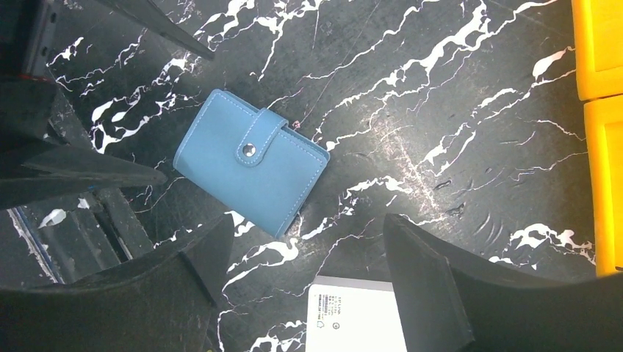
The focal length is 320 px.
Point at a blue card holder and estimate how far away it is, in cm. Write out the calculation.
Position in the image: (245, 158)
Endpoints: (193, 121), (306, 195)
Size in the image = √((306 - 193)² + (195 - 121)²) = 135 px
True size ≈ 10.4 cm
Distance from the camera = focal length · true size / size in the image = 320 · 10.4 / 135 = 24.7 cm
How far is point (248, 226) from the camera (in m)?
0.26
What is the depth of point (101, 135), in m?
0.28
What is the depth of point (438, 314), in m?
0.09
